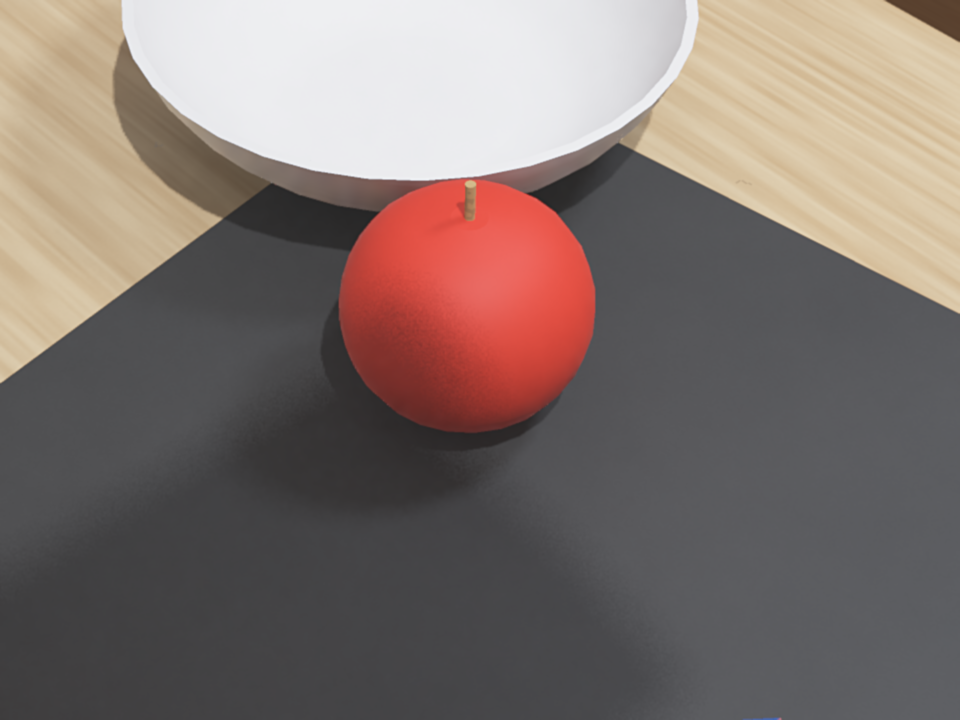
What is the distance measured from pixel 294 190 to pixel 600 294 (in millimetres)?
85

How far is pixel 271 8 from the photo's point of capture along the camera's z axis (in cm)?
57.8

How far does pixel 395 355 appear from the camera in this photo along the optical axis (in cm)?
44.4

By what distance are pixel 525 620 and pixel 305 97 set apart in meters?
0.193

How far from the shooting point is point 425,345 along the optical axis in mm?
440

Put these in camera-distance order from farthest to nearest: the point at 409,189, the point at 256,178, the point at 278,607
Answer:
the point at 256,178 → the point at 409,189 → the point at 278,607

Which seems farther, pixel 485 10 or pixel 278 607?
pixel 485 10

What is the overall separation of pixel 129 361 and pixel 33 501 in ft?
0.163

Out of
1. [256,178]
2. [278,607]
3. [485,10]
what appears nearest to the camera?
[278,607]

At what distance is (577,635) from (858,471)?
0.087 m

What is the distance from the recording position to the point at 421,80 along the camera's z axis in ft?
1.865

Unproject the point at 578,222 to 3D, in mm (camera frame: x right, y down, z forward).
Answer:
(27, -38, 532)

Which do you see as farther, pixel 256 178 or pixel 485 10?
pixel 485 10

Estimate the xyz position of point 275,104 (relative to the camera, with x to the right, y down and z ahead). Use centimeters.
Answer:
(-5.9, -7.4, 55.8)

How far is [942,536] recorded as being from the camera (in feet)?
1.501

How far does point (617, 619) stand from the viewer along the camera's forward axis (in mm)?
438

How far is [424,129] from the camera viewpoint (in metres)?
0.553

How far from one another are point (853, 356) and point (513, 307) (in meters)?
0.108

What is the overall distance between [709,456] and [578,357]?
0.044 meters

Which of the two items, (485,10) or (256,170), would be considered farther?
(485,10)

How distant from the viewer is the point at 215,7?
0.565 metres

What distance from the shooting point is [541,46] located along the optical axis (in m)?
0.577

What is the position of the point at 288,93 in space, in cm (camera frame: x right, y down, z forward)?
(-5.6, -7.8, 56.2)
